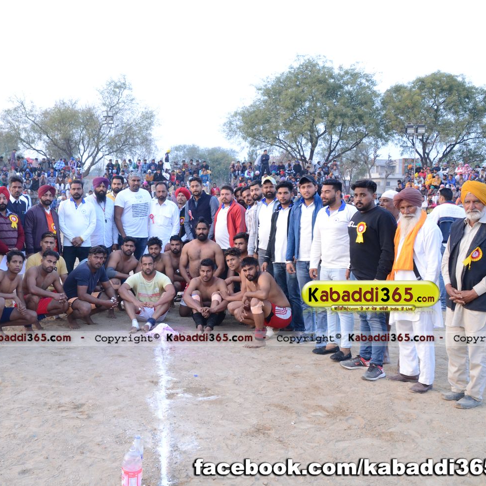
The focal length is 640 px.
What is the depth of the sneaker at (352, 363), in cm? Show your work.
Opposite edges: (339, 364), (369, 361)
Physical span across the view ≈ 27.7 cm
Span in pixels = √((369 - 339)² + (364 - 361)²) = 30 px
Depth = focal length × physical span / span in pixels = 640 × 27.7 / 30 = 590.9 cm
